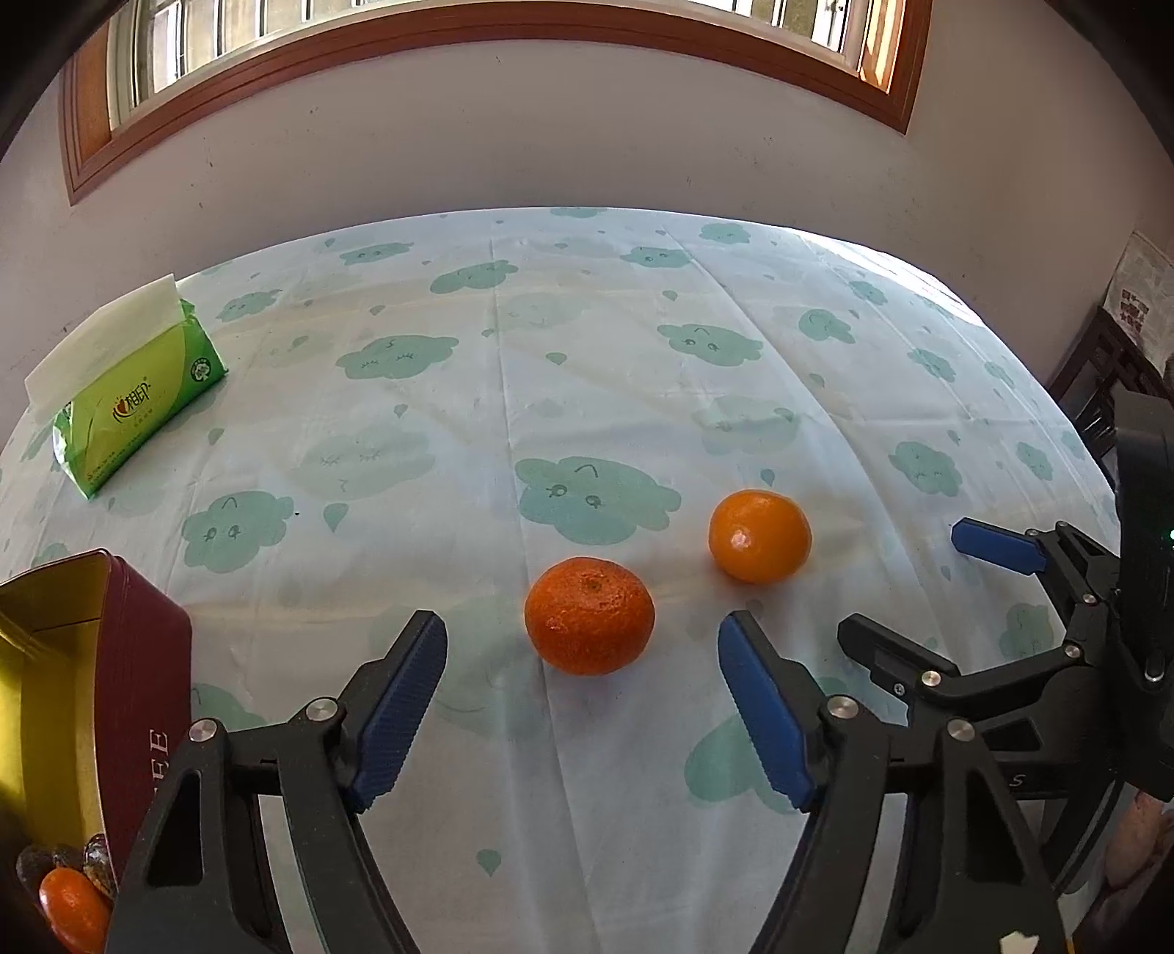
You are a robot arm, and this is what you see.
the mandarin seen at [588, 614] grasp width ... 0.04 m
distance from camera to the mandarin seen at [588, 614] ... 0.12 m
